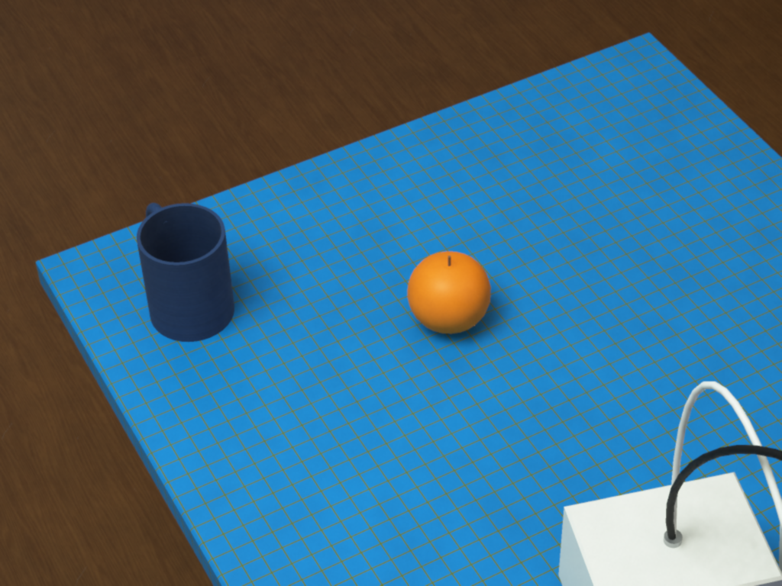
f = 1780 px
(1) How far off is the mug located at column 189, row 285 from whoever took this picture, in metres?
Solution: roughly 1.44 m
(2) the camera and the point at column 212, row 188 more than 5 m apart? Reply YES or NO.
Solution: NO
(3) How far away from the viewer does the point at column 686, row 43 sit, in metres?
Solution: roughly 2.81 m
(4) What distance is the point at column 25, row 406 from the camera at, in metres?
Solution: roughly 2.32 m
(5) Does the gap between the lens and the point at column 526, row 149 exceed 0.7 m? Reply YES or NO.
Solution: YES
